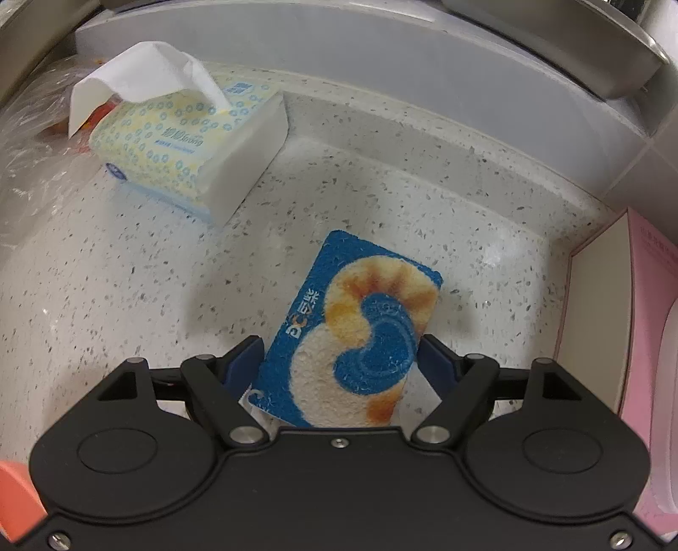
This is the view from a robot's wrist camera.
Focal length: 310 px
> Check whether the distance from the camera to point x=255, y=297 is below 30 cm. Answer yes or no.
yes
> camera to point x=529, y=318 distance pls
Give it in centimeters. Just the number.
15.2
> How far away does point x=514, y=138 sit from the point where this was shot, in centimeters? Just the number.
14.9
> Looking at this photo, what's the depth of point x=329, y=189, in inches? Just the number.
7.3
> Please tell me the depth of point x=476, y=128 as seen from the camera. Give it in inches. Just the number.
6.1
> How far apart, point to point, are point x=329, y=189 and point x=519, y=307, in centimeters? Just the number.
13.0
